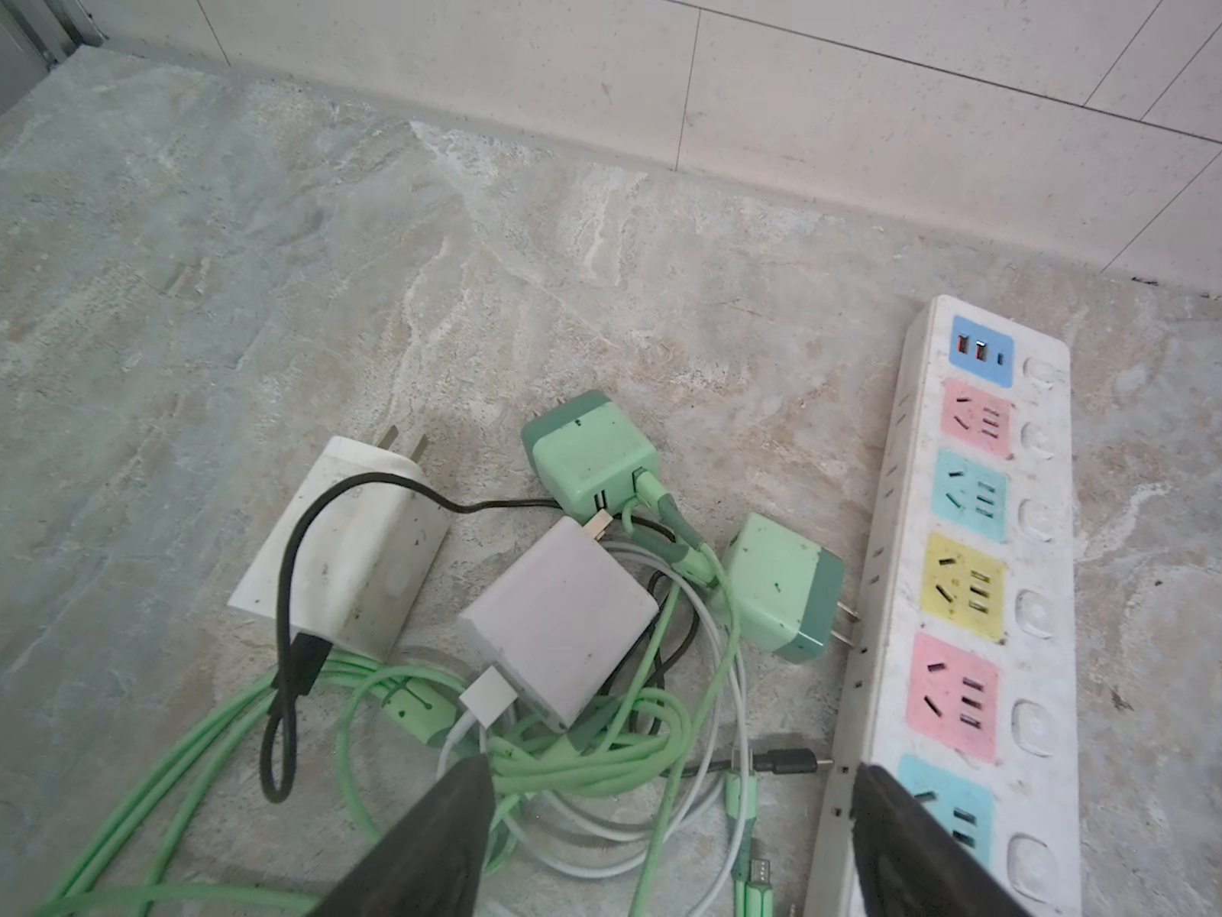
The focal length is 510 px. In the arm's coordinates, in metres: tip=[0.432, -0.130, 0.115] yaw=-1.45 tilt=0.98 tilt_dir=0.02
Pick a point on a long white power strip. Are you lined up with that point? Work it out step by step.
Long white power strip: at (985, 556)
Going straight down, the gripper lands at: (634, 787)
Error right in the picture ≈ 0.148 m
Error up in the picture ≈ 0.079 m
Picture right, in the arm's axes = (cos(yaw), sin(yaw)) = (cos(-1.45), sin(-1.45)) = (0.121, -0.993)
Picture up, in the arm's axes = (-sin(yaw), cos(yaw)) = (0.993, 0.121)
Move = error right × picture right + error up × picture up = 0.148 × (0.121, -0.993) + 0.079 × (0.993, 0.121) = (0.096, -0.137) m
Goal = tip + move = (0.432, -0.130) + (0.096, -0.137) = (0.528, -0.267) m
Length of the move = √(0.096² + (-0.137)²) = 0.167 m
Lined up (within 0.02 m)? 0.167 ≥ 0.02, so no
